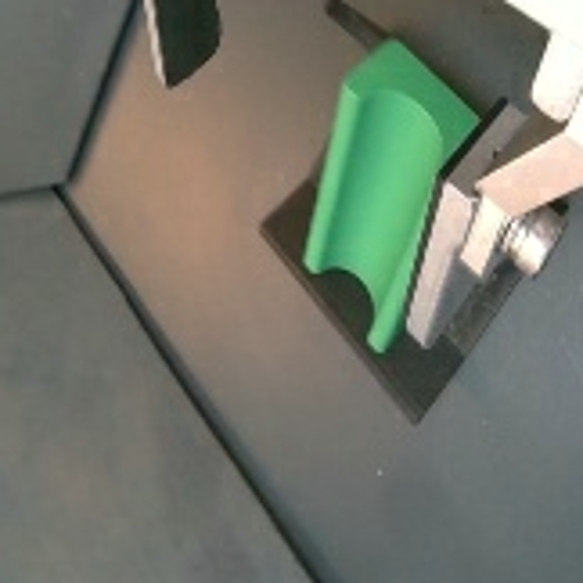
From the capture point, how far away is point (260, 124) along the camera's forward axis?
0.358 meters

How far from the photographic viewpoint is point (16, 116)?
0.416 metres

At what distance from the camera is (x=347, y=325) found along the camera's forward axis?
11.97 inches

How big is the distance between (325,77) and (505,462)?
0.192 metres

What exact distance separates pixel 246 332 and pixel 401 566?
146 millimetres

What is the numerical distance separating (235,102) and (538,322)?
20.8cm

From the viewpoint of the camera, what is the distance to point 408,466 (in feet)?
1.093

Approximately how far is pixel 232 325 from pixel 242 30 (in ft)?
0.481

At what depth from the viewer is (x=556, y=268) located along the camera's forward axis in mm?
285

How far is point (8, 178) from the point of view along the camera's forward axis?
43.7 cm

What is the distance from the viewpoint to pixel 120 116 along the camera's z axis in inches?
16.39

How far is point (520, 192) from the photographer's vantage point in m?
0.098

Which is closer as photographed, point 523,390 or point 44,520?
point 523,390

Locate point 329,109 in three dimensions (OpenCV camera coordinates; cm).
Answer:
(2.2, -8.2, 33.6)

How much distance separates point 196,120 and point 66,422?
0.598ft

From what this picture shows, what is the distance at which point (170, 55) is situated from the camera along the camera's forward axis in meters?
0.151

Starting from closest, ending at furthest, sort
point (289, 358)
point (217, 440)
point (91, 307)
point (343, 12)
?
1. point (343, 12)
2. point (289, 358)
3. point (217, 440)
4. point (91, 307)

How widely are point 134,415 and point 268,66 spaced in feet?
0.658

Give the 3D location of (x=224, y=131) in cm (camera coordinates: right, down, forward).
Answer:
(-4.5, -8.0, 37.2)

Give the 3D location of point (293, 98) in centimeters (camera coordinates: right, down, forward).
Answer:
(0.1, -9.0, 34.6)

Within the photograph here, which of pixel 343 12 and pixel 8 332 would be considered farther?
pixel 8 332

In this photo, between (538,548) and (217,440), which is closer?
(538,548)

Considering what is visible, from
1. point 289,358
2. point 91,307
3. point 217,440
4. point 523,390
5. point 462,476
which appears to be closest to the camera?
point 523,390
